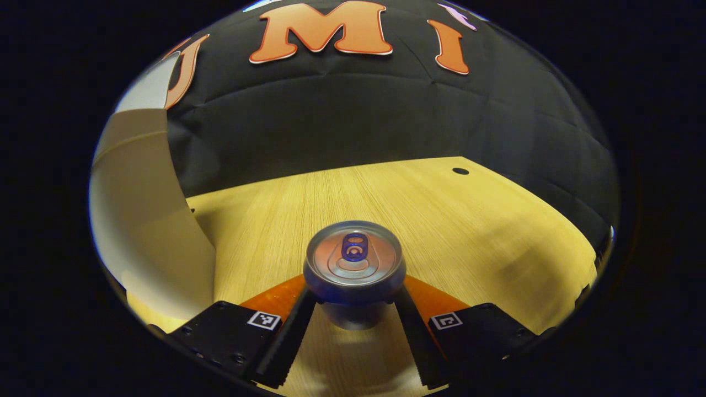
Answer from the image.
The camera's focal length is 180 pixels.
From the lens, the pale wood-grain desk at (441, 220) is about 29.7 cm away.
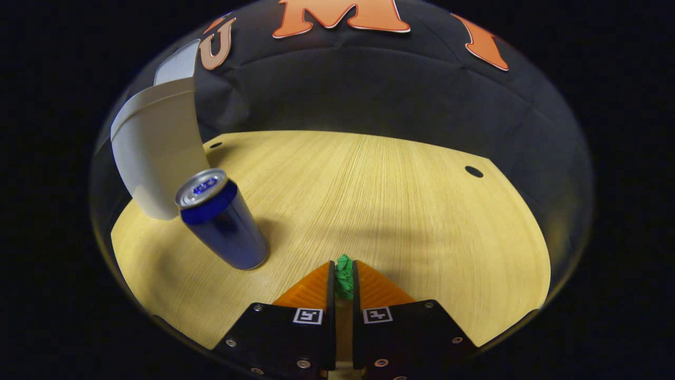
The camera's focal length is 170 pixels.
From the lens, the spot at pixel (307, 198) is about 25.1 cm away.
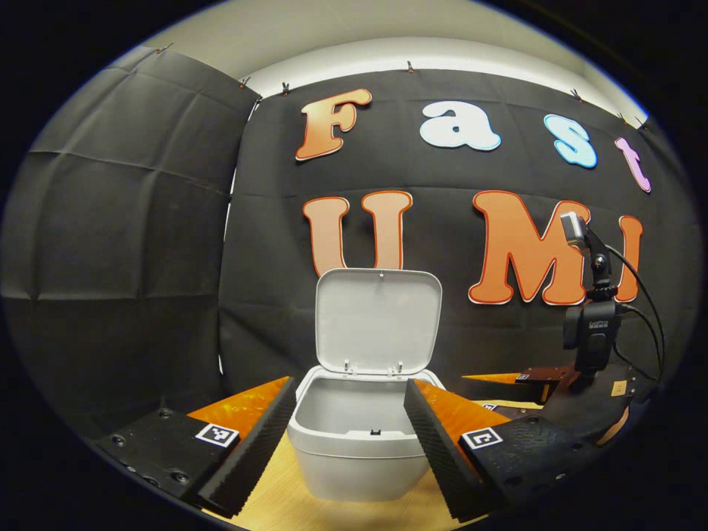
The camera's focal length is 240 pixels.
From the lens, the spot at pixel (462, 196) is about 57.5 cm away.
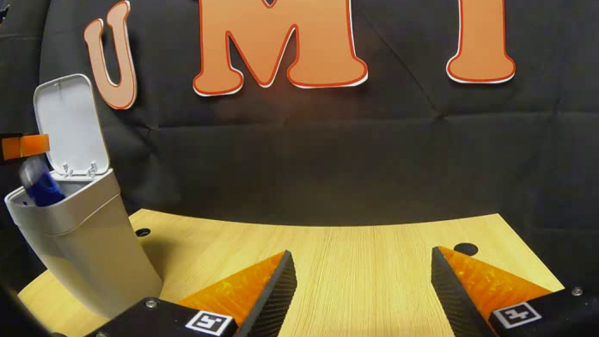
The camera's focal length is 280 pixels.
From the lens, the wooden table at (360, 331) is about 35.0 cm away.
